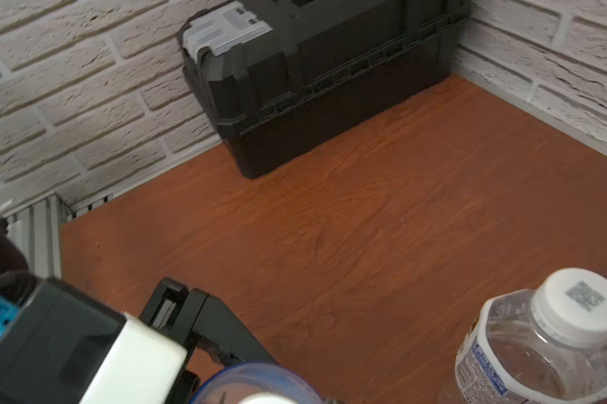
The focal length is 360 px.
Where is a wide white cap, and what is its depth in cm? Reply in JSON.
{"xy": [580, 309], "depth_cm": 15.7}
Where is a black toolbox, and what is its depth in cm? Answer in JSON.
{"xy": [327, 44], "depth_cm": 46.8}
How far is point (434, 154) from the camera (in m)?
0.520
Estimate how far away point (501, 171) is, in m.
0.481
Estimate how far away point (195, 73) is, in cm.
51.3
